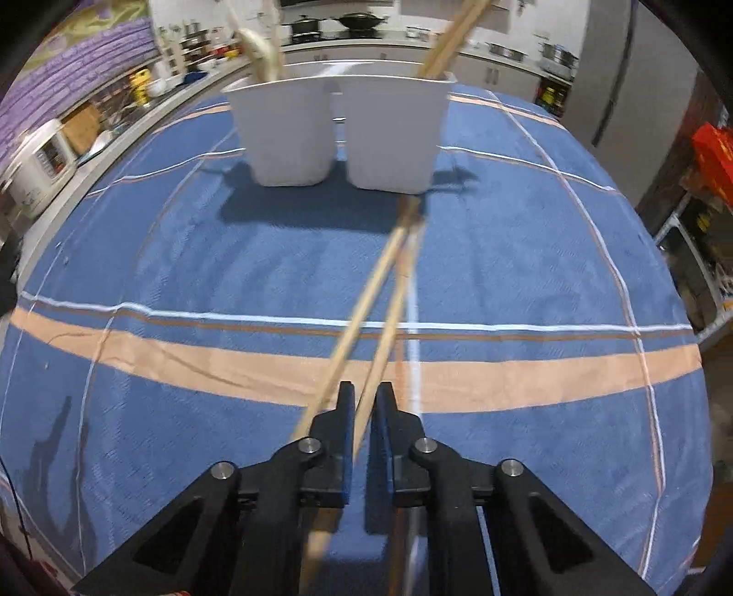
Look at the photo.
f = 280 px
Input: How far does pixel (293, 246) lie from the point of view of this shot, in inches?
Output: 6.8
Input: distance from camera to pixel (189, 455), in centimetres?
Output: 11.3
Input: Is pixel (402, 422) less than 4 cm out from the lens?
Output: no
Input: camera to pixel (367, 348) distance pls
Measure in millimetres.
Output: 140
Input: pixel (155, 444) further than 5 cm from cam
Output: yes
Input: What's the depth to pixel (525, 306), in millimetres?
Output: 150
